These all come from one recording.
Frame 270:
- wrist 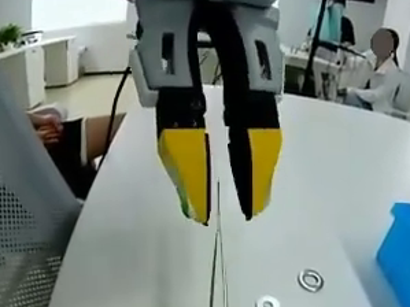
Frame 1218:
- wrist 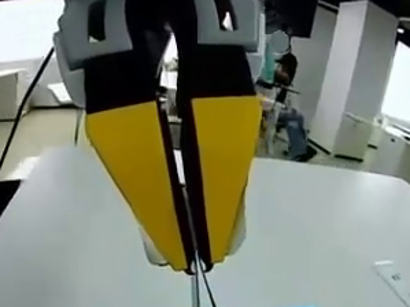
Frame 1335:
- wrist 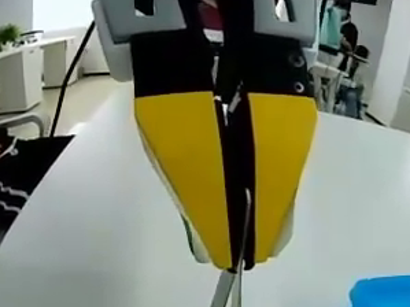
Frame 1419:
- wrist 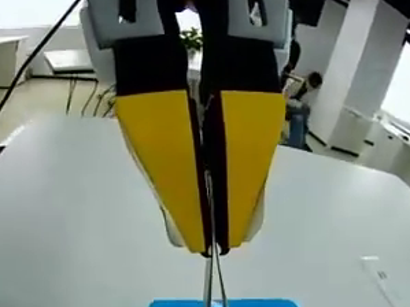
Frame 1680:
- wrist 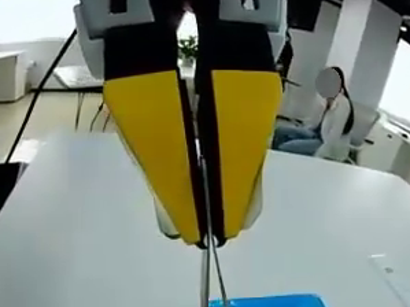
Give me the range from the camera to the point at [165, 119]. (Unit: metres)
0.074 m
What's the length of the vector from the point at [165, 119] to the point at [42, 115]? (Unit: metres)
3.498 m
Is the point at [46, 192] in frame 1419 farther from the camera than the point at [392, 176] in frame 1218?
no
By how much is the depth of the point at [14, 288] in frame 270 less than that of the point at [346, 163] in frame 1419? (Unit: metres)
0.679 m
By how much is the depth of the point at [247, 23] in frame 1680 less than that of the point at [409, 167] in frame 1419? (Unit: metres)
2.444 m
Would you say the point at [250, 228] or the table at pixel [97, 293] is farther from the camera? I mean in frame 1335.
the table at pixel [97, 293]
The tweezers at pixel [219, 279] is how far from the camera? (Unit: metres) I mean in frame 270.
0.180 m
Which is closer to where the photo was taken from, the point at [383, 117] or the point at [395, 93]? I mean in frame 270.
the point at [383, 117]
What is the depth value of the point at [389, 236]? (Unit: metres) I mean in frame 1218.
0.481 m
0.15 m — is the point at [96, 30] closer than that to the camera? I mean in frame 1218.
yes
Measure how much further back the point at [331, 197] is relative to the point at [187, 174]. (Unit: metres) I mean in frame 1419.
0.479 m
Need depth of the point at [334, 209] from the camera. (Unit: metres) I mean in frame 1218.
0.551 m
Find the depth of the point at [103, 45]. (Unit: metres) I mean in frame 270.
4.062 m
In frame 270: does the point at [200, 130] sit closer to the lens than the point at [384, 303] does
yes
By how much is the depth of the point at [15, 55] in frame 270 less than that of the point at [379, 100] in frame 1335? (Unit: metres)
1.168 m
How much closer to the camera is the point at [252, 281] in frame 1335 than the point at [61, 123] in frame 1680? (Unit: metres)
2.615 m
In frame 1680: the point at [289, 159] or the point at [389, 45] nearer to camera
the point at [289, 159]
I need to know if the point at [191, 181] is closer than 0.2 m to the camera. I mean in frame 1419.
yes
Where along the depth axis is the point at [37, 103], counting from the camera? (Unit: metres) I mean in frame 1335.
3.040 m
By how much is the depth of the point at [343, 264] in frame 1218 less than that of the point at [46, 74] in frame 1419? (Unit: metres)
3.535 m
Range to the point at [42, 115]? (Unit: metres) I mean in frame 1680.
2.989 m
